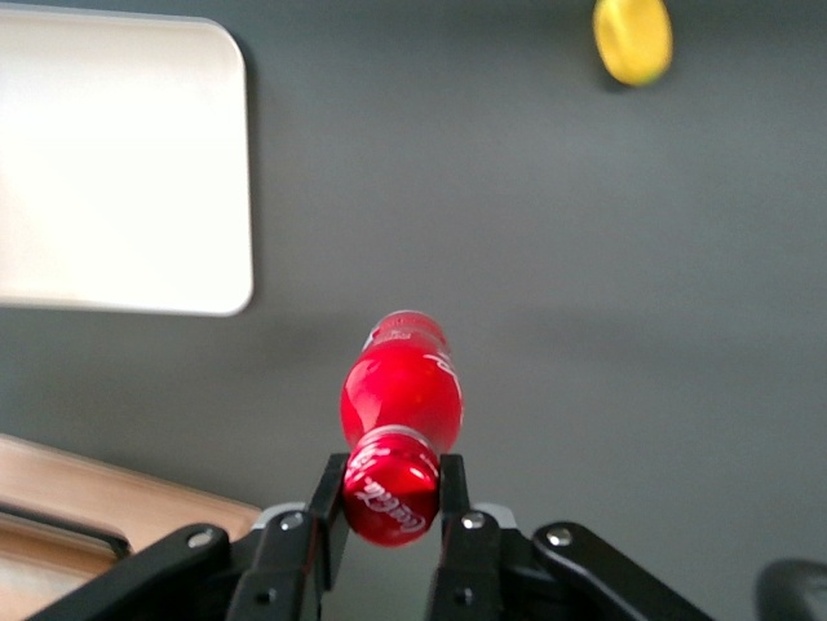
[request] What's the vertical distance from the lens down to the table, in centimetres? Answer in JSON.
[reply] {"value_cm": 49.8}
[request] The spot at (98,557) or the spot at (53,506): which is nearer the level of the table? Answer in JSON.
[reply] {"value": "spot at (53,506)"}
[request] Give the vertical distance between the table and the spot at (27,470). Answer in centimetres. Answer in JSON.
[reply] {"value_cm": 3.2}
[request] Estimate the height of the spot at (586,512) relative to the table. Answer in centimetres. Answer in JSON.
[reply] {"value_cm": 0.0}
